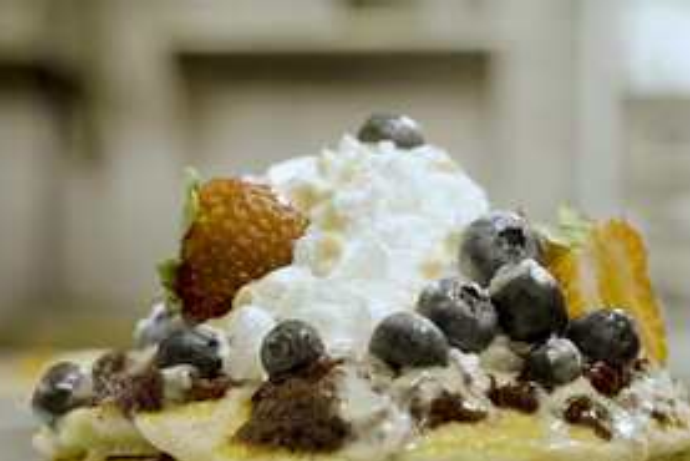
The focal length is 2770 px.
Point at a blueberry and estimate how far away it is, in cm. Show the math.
Position in the image: (409, 342)
Endpoints: (372, 335), (447, 350)
Apparent size = √((447 − 372)² + (350 − 335)²) = 76 px
Actual size ≈ 1.5 cm
Depth = focal length × actual size ÷ apparent size = 2770 × 1.5 ÷ 76 = 54.7 cm
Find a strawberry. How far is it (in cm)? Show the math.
Position in the image: (230, 245)
Endpoints: (180, 307), (272, 193)
Apparent size = √((272 − 180)² + (307 − 193)²) = 146 px
Actual size ≈ 3.2 cm
Depth = focal length × actual size ÷ apparent size = 2770 × 3.2 ÷ 146 = 60.7 cm
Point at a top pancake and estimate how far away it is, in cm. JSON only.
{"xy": [427, 449], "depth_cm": 54.2}
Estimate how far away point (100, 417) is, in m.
0.601
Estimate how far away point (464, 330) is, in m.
0.572
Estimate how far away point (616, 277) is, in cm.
61.4
